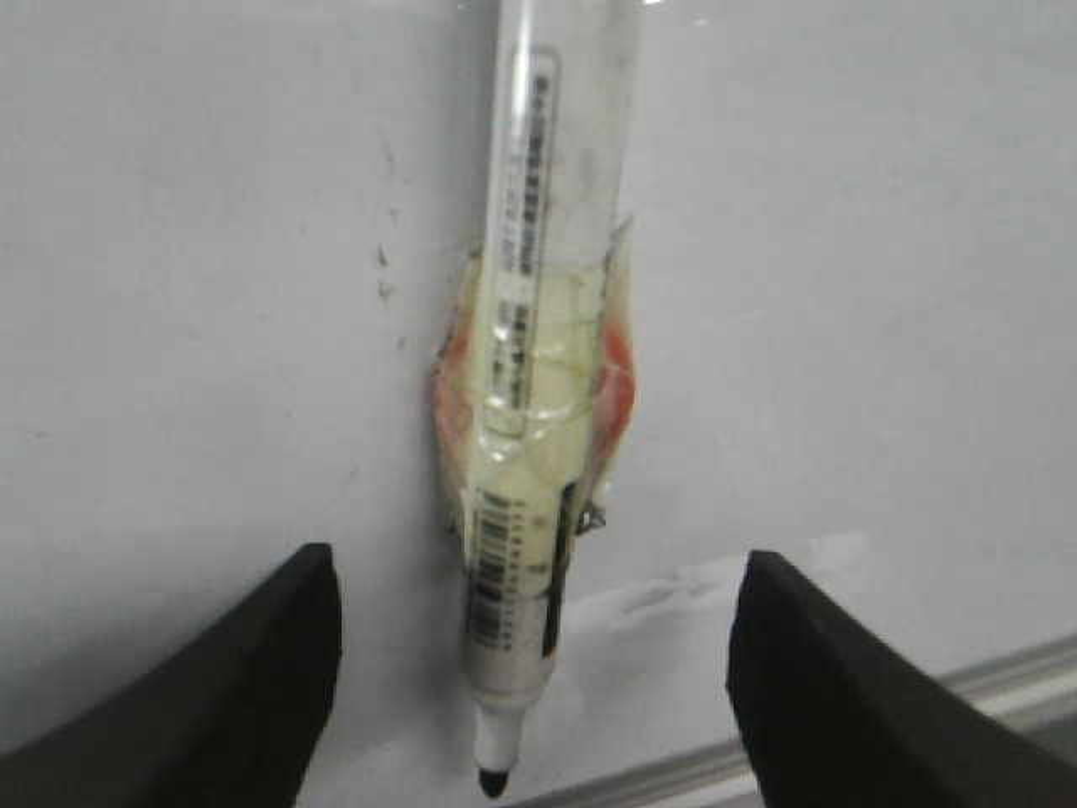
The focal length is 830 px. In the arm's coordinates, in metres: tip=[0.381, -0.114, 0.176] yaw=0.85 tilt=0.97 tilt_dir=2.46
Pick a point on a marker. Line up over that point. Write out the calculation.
Marker: at (532, 399)
Where the gripper would land: (536, 606)
Gap right in the image ≈ 0.000 m
Gap up in the image ≈ 0.016 m
Image right, in the arm's axes = (cos(yaw), sin(yaw)) = (cos(0.85), sin(0.85)) = (0.660, 0.751)
Image up, in the arm's axes = (-sin(yaw), cos(yaw)) = (-0.751, 0.660)
Move = gap right * image right + gap up * image up = 0.000 * (0.660, 0.751) + 0.016 * (-0.751, 0.660) = (-0.012, 0.011) m
New position = tip + move = (0.381, -0.114) + (-0.012, 0.011) = (0.369, -0.103) m
Distance to move = sqrt((-0.012)^2 + 0.011^2) = 0.016 m
Already lined up (within 0.02 m)? 0.016 < 0.02, so yes
